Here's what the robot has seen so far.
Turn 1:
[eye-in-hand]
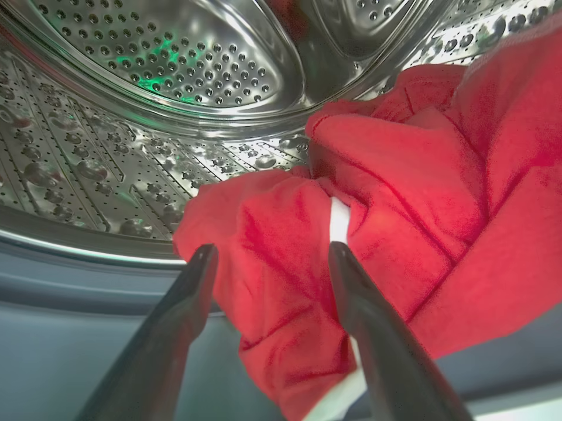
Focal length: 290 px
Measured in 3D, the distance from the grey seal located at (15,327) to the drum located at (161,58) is 32 centimeters.
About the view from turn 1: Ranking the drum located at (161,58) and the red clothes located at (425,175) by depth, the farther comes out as the drum.
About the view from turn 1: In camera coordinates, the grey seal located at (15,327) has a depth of 11 centimeters.
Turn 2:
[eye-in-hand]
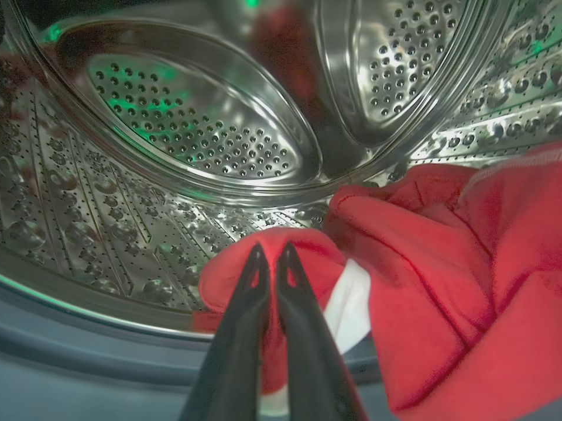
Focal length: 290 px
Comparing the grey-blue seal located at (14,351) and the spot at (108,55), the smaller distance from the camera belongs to the grey-blue seal located at (14,351).
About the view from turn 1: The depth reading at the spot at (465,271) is 10 centimeters.
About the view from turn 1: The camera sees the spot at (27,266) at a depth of 12 centimeters.
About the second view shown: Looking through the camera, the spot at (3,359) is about 11 centimeters away.
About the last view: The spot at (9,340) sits 12 centimeters from the camera.
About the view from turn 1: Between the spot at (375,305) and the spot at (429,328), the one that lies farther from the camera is the spot at (429,328).
